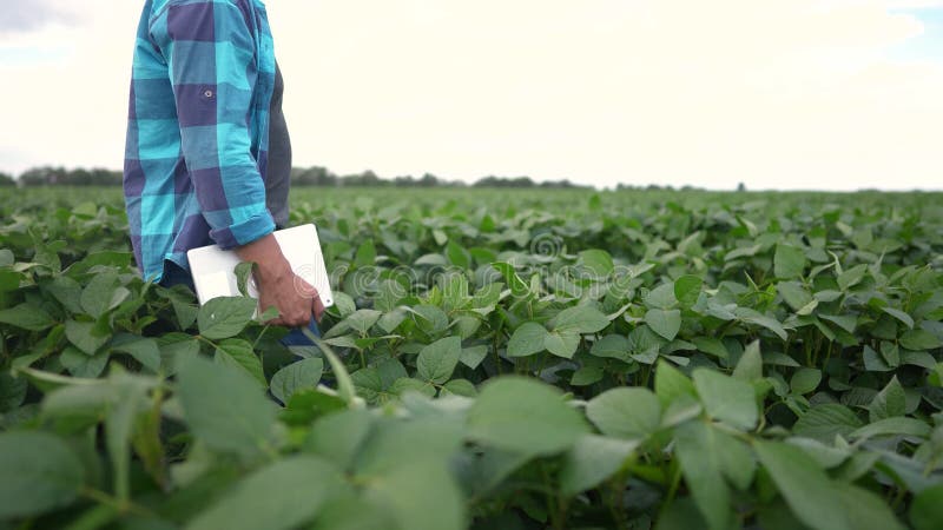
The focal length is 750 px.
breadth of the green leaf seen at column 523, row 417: 6.7 cm.
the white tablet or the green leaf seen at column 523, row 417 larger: The white tablet.
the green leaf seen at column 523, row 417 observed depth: 68.8 cm.
